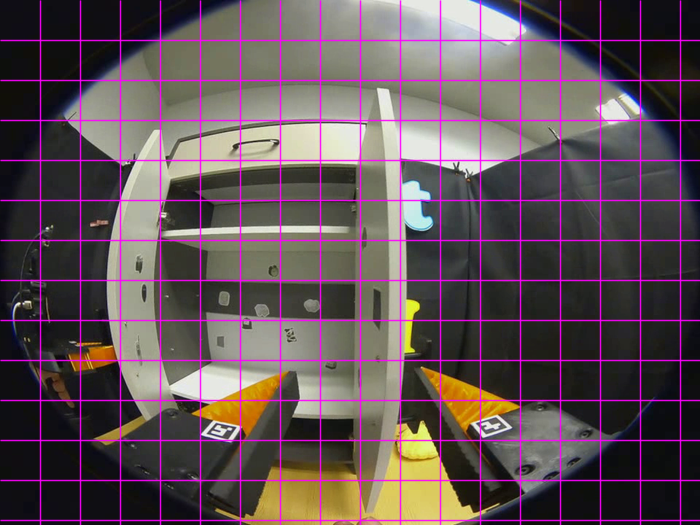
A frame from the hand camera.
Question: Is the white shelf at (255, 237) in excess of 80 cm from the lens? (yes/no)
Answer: No.

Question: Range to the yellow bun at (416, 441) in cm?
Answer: 45.2

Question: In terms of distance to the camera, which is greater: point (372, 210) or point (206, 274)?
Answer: point (206, 274)

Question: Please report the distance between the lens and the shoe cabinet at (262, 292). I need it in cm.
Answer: 66.4

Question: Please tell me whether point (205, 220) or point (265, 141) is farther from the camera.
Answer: point (205, 220)

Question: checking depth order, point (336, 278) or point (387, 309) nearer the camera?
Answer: point (387, 309)

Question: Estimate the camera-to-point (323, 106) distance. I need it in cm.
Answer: 125.2

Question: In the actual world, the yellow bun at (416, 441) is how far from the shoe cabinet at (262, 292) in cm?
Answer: 68.1

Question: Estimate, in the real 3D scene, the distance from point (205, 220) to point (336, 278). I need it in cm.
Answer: 45.7

